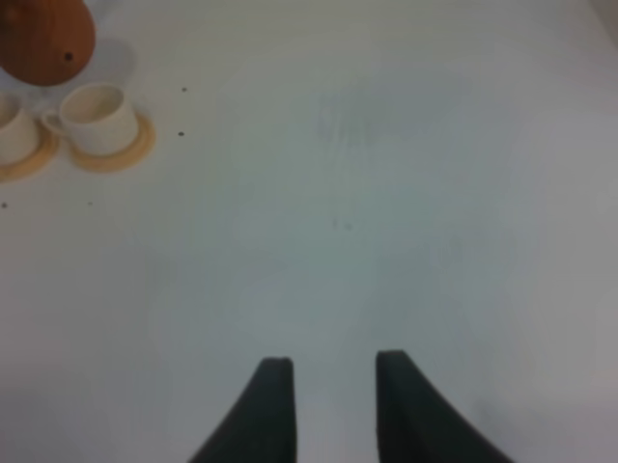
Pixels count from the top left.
The z-distance from the camera to the teapot at (43, 40) is 45.9 centimeters.
The distance between the lens and the surface at (40, 290) is 39.8 centimeters.
The camera is separated from the surface at (519, 192) by 42.2 centimeters.
The distance from the teapot at (43, 40) to the surface at (359, 84) is 25.8 centimeters.
In the real scene, the surface at (212, 128) and the surface at (231, 90) are separated by 5.1 centimeters, point to point.
The surface at (212, 128) appears at a camera distance of 48.7 centimeters.
Between the surface at (226, 116) and the surface at (465, 298), the greater distance from the camera belongs to the surface at (226, 116).
By my estimate, the surface at (231, 90) is 51.7 centimeters from the camera.
